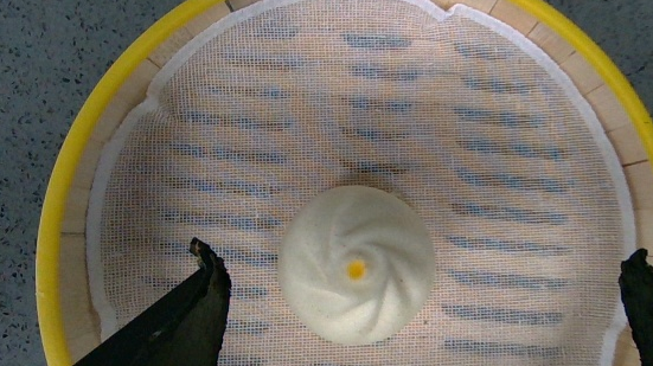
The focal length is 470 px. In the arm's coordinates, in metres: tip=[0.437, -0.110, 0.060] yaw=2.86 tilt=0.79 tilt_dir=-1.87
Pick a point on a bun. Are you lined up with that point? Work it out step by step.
Bun: at (356, 280)
Going straight down, the gripper lands at: (403, 277)
Error right in the image ≈ -0.015 m
Error up in the image ≈ -0.001 m
Image right, in the arm's axes = (cos(yaw), sin(yaw)) = (cos(2.86), sin(2.86)) = (-0.961, 0.278)
Image up, in the arm's axes = (-sin(yaw), cos(yaw)) = (-0.278, -0.961)
Move = error right × image right + error up × image up = -0.015 × (-0.961, 0.278) + (-0.001) × (-0.278, -0.961) = (0.015, -0.003) m
Goal = tip + move = (0.437, -0.110) + (0.015, -0.003) = (0.452, -0.113) m
Distance to move = √(0.015² + (-0.003)²) = 0.015 m
Lined up (within 0.02 m)? 0.015 < 0.02, so yes
